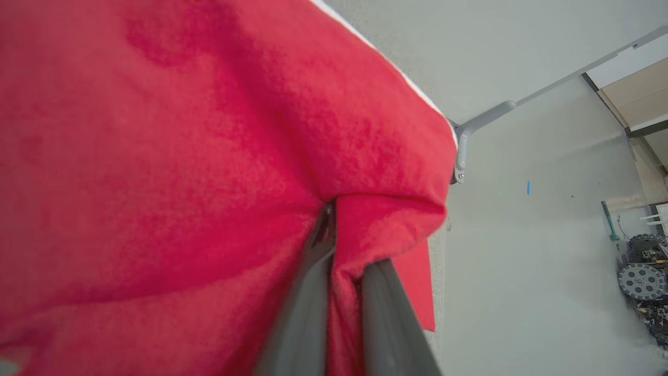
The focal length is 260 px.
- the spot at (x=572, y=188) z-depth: 146.7 cm
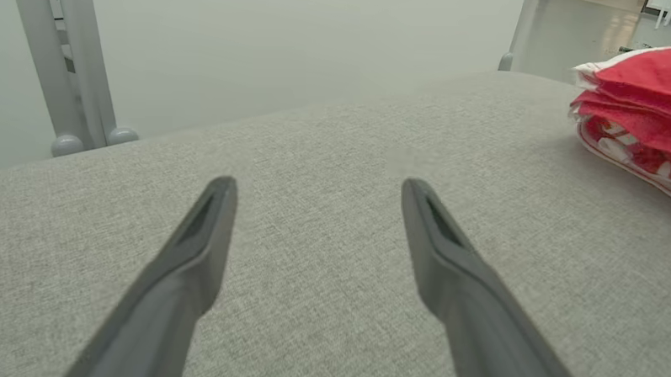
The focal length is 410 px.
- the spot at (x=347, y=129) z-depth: 33.8 cm
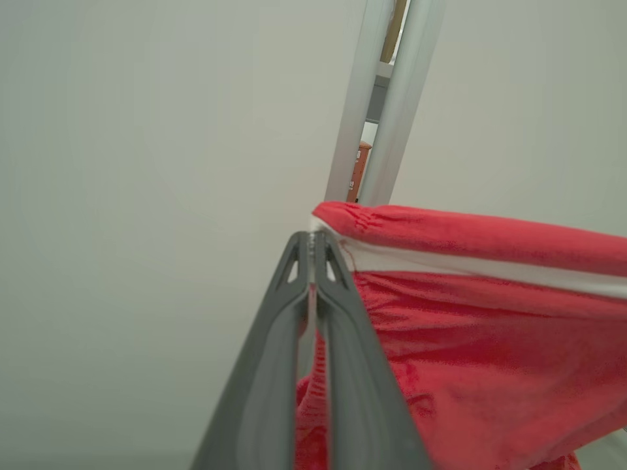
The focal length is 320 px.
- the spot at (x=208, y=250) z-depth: 40.4 cm
